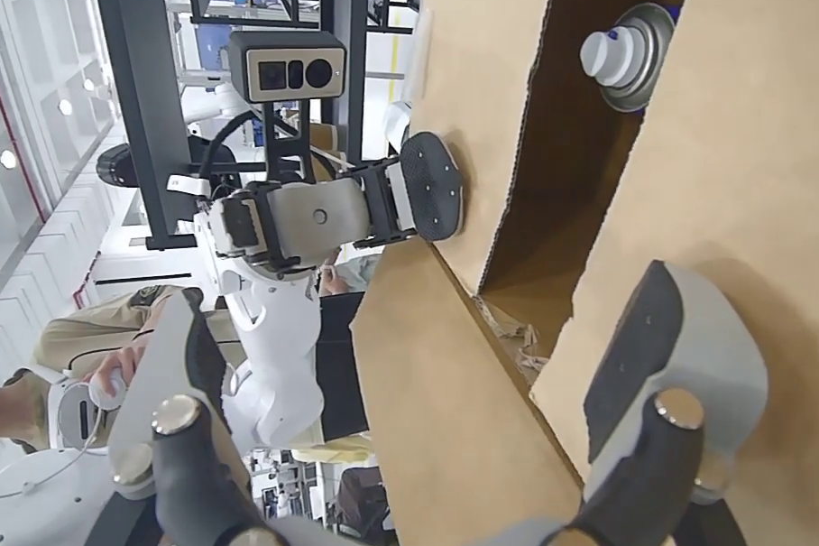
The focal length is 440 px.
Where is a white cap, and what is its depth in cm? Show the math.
Position in the image: (621, 53)
Edges: (580, 56), (648, 56)
Size in pixels = 648 − 580 = 68 px
True size ≈ 2.6 cm
Distance from the camera = focal length × true size ÷ size in pixels = 440 × 2.6 ÷ 68 = 16.8 cm
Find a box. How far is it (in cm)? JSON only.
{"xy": [816, 129], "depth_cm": 7.5}
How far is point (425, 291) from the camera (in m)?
0.258
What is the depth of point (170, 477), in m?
0.069
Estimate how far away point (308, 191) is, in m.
0.241
